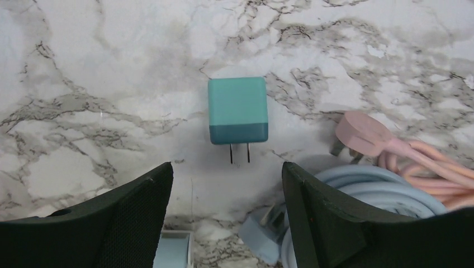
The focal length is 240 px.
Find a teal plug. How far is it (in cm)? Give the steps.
Location: (237, 94)
Edge pixels: (209, 121), (267, 119)
Size in the image = √((267 - 209)² + (121 - 119)²) = 58 px
Physical size ≈ 3.9 cm
Distance from the camera = focal length × physical size / size in the image = 240 × 3.9 / 58 = 16.1 cm
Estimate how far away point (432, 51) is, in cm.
19.5
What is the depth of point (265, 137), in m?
0.169
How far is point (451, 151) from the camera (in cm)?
20.5
